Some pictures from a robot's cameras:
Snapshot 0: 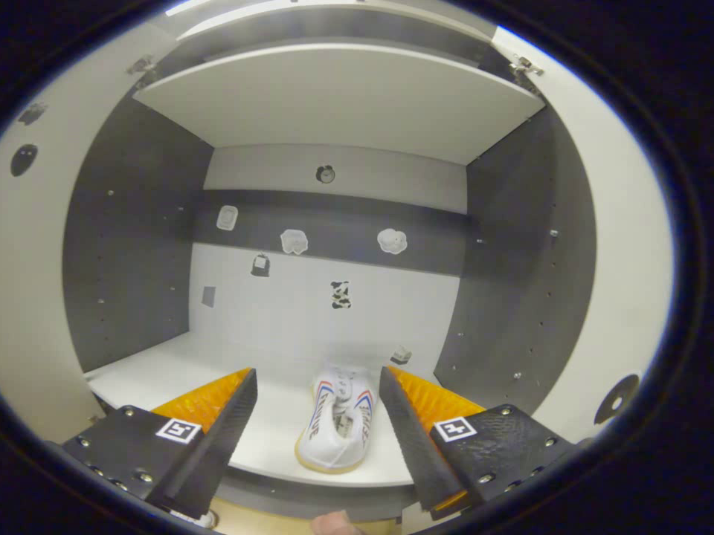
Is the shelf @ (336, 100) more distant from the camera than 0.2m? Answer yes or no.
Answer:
yes
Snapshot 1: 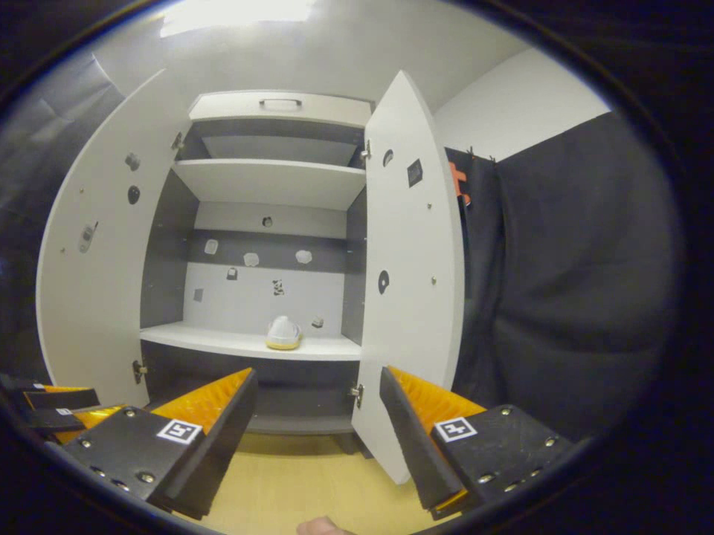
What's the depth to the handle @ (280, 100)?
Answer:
Seen from the camera, the handle @ (280, 100) lies at a depth of 0.506m.
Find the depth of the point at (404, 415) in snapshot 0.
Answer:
In camera coordinates, the point at (404, 415) in snapshot 0 has a depth of 0.094m.
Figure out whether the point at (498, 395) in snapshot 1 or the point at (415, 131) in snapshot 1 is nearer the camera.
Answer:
Of the two, the point at (415, 131) in snapshot 1 and the point at (498, 395) in snapshot 1, the one nearest the camera is the point at (415, 131) in snapshot 1.
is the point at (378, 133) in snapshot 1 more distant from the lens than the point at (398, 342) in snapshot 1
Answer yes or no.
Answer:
yes
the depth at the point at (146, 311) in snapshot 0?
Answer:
The camera is separated from the point at (146, 311) in snapshot 0 by 0.275m.
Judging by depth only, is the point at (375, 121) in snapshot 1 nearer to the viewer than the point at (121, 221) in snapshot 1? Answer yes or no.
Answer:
no
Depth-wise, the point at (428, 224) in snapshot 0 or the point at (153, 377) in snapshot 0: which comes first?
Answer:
Weighing the point at (428, 224) in snapshot 0 against the point at (153, 377) in snapshot 0 for camera distance, the nearer is the point at (153, 377) in snapshot 0.
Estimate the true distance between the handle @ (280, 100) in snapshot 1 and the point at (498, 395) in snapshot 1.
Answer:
Straight-line distance, the handle @ (280, 100) in snapshot 1 to the point at (498, 395) in snapshot 1: 1.639m.
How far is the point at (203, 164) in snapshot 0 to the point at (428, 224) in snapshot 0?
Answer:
Measured point to point, the point at (203, 164) in snapshot 0 and the point at (428, 224) in snapshot 0 are 0.462m apart.
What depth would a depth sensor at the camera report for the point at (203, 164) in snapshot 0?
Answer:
The camera is separated from the point at (203, 164) in snapshot 0 by 0.369m.
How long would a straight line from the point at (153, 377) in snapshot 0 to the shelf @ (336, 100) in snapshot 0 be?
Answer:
The actual distance between the point at (153, 377) in snapshot 0 and the shelf @ (336, 100) in snapshot 0 is close to 0.517m.
